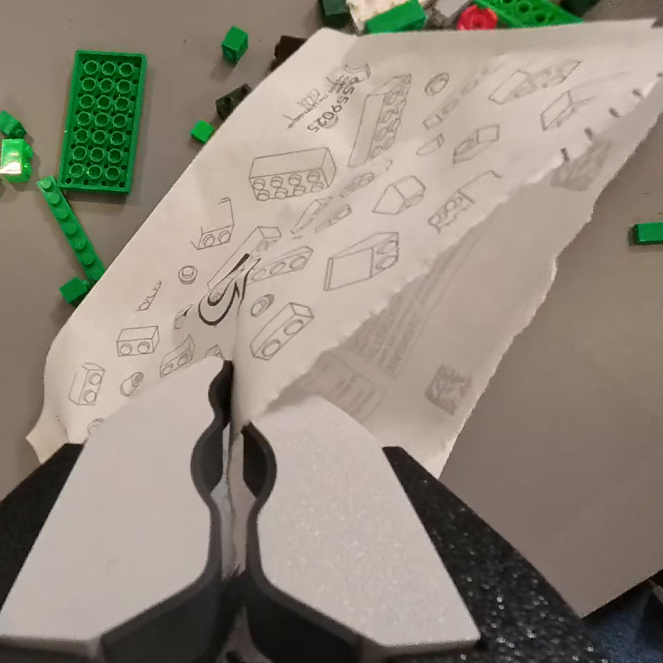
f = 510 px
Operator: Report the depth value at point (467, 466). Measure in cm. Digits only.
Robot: 21.9
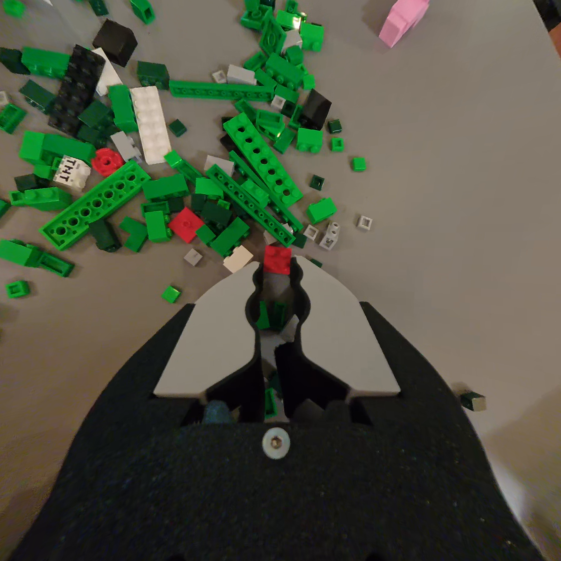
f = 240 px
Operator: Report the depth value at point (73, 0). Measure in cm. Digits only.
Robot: 14.9
